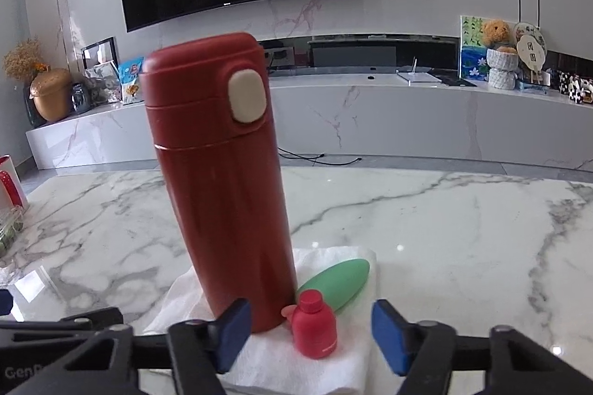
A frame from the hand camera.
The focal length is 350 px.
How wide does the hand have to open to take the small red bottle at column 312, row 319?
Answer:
0.026m
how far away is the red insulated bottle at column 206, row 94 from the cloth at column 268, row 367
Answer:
0.155m
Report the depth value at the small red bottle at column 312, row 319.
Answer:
0.190m
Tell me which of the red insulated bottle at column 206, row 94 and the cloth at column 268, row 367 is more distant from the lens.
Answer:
the cloth
